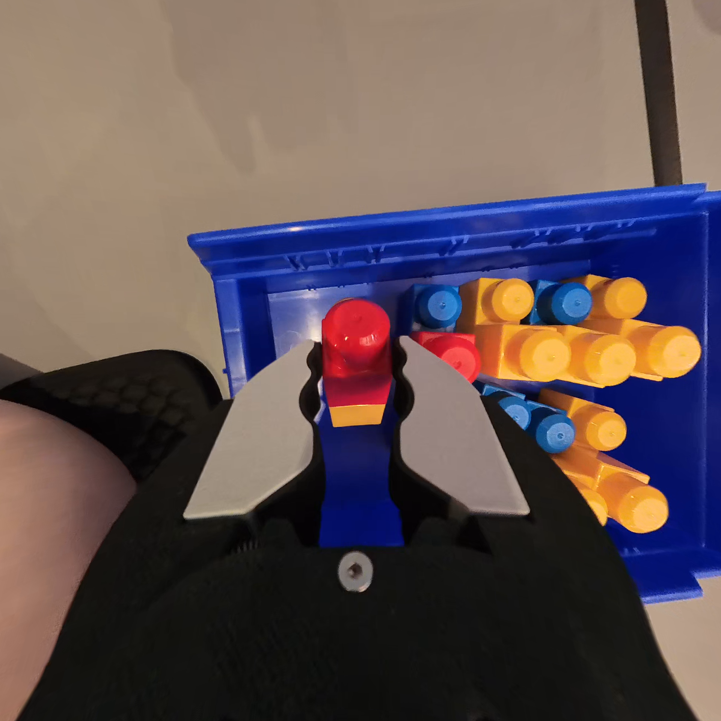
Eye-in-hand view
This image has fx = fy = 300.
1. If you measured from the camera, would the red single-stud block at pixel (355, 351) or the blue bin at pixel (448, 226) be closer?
It's the red single-stud block.
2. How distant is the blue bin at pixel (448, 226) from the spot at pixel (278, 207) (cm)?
approx 14.7 cm
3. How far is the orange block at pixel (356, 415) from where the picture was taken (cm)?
It's 17.1 cm away.
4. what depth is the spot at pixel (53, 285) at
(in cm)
It's about 23.7 cm away.
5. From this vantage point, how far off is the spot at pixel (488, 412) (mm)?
The camera is 89 mm from the spot at pixel (488, 412).
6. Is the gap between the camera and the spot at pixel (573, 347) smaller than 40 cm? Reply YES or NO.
YES.
